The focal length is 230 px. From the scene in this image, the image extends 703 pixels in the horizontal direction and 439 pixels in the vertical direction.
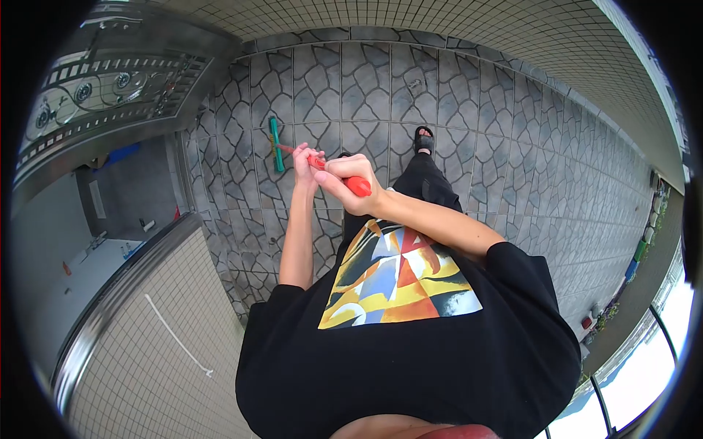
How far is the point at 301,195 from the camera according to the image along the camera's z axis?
0.495 metres

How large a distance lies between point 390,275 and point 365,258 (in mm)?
58

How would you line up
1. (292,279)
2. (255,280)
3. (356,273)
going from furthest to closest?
(255,280)
(292,279)
(356,273)

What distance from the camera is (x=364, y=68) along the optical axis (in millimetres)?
1075

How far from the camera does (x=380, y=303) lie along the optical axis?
0.839 feet

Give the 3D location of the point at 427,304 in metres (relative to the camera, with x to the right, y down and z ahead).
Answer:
(0.079, 0.081, 0.235)

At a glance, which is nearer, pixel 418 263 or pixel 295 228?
pixel 418 263

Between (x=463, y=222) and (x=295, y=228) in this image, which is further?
(x=295, y=228)

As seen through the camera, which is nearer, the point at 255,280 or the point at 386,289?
the point at 386,289

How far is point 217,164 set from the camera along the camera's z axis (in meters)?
1.357

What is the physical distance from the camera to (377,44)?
98.9 cm

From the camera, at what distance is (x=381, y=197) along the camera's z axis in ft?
1.122

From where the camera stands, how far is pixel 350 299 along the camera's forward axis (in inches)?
10.90

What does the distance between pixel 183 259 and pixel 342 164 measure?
163.4 centimetres

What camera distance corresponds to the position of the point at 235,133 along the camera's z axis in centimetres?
125.3

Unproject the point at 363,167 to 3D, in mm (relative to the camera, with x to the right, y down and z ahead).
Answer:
(9, -87, 295)

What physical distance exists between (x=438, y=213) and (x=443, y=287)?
0.429ft

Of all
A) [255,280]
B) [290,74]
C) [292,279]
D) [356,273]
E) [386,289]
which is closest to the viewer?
[386,289]

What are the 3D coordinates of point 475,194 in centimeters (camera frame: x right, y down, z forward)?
(86.2, -27.6, 145.7)

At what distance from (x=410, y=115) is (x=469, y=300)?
1.299m

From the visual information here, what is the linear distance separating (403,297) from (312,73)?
54.26 inches

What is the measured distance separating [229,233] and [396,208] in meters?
1.697

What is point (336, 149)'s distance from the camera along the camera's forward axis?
1.339 meters
